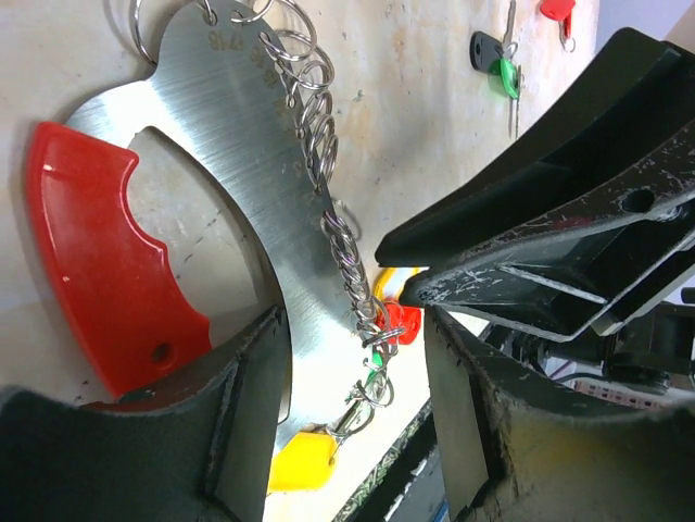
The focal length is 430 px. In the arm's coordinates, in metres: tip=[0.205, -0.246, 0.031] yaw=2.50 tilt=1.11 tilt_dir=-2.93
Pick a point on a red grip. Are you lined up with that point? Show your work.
Red grip: at (138, 331)
Going straight down, the gripper lands at: (314, 308)
Error right in the picture: about -0.068 m
Error up in the picture: about 0.007 m (measured parallel to the ground, though from here the point appears below the landing spot)
Picture right, in the arm's axes = (cos(yaw), sin(yaw)) = (cos(2.50), sin(2.50)) = (-0.801, 0.598)
Picture up, in the arm's axes = (-sin(yaw), cos(yaw)) = (-0.598, -0.801)
Move = error right * picture right + error up * picture up = -0.068 * (-0.801, 0.598) + 0.007 * (-0.598, -0.801) = (0.050, -0.046) m
New position = tip + move = (0.205, -0.246) + (0.050, -0.046) = (0.255, -0.292) m
Distance to move = sqrt(0.050^2 + (-0.046)^2) = 0.068 m
Lined up (within 0.02 m)? 0.068 >= 0.02, so no
